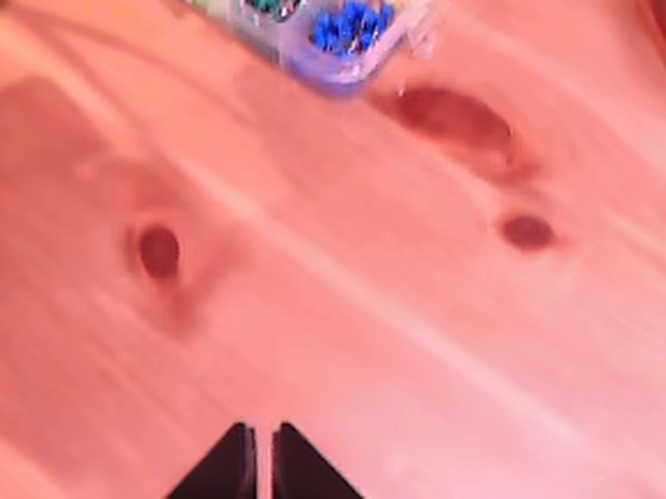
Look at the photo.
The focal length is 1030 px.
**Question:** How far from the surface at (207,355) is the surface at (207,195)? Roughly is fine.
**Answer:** about 5 cm

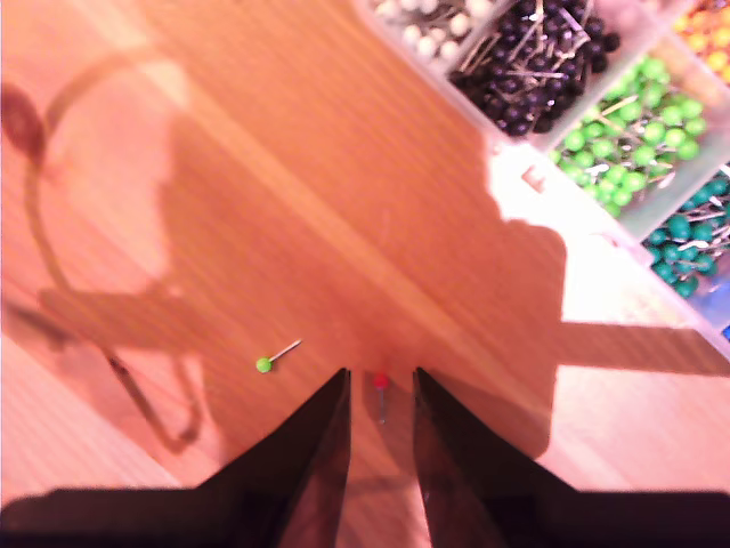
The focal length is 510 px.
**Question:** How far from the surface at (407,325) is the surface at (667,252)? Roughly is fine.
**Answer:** about 6 cm

